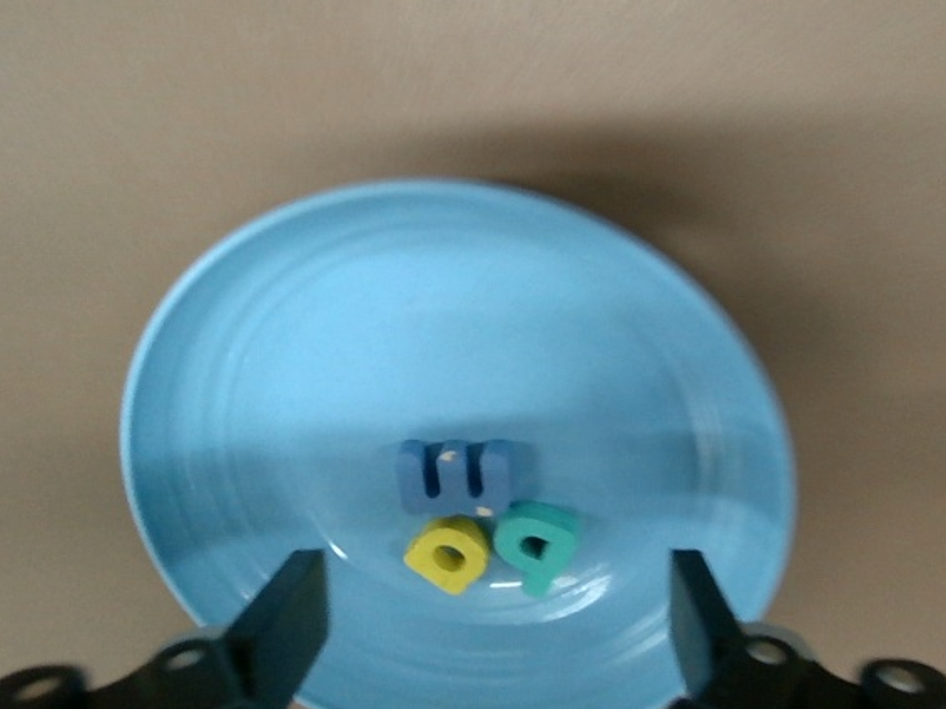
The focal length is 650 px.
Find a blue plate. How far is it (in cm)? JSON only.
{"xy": [420, 301], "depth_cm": 19.0}
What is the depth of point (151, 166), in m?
0.19
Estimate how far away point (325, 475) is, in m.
0.21
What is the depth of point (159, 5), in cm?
17.6
